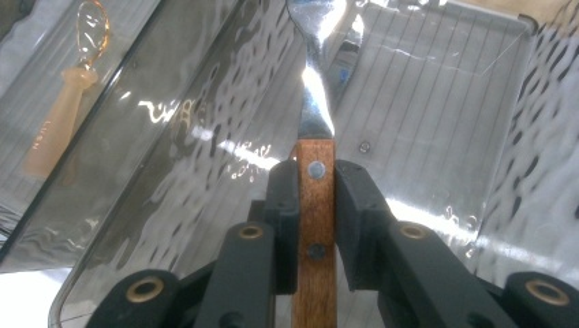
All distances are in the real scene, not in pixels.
- What is the direct line distance between pixel [533, 45] and pixel [52, 239]?
- 28.8 cm
- the depth at pixel [52, 239]?
- 12.4 cm
- I'm wondering how far pixel [508, 246] is from pixel [149, 96].
- 18.4 cm
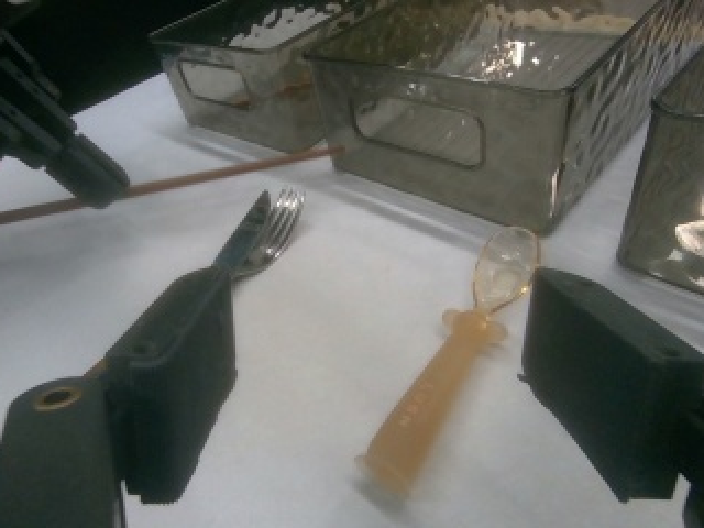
- What is the direct line distance between pixel [691, 333] and pixel [179, 58]?
- 36.3 cm
- the depth at pixel [179, 58]?
- 35.8 cm
- I'm wondering how far pixel [454, 427] is from pixel [665, 295].
- 10.7 cm
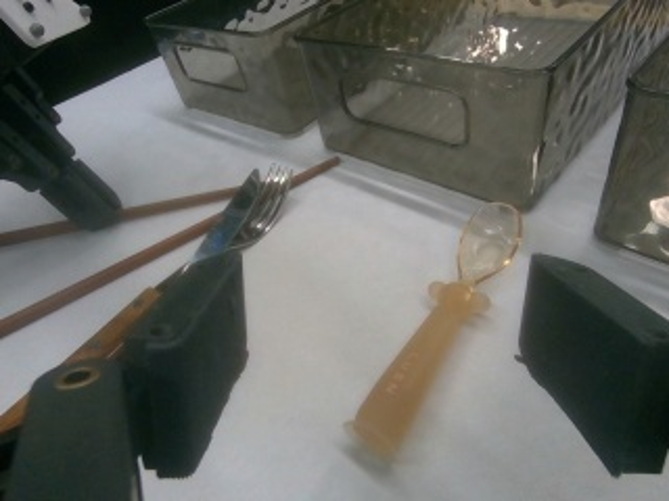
- What is the direct line distance between pixel [174, 61] and pixel [99, 113]?
- 12.2 cm
- the depth at pixel [323, 343]?
- 20.1 cm
- I'm wondering how far pixel [316, 299] is from pixel [417, 358].
- 6.4 cm
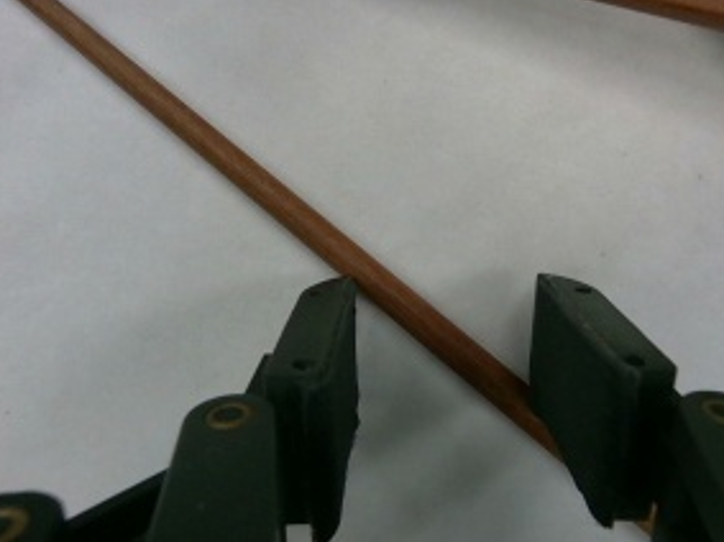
- What is the direct line distance between pixel [415, 11] and pixel [374, 315]?
- 6.0 cm
- the depth at pixel [313, 451]?
- 6.8 cm
- I'm wondering how far pixel [392, 331] is from pixel [584, 348].
- 4.2 cm
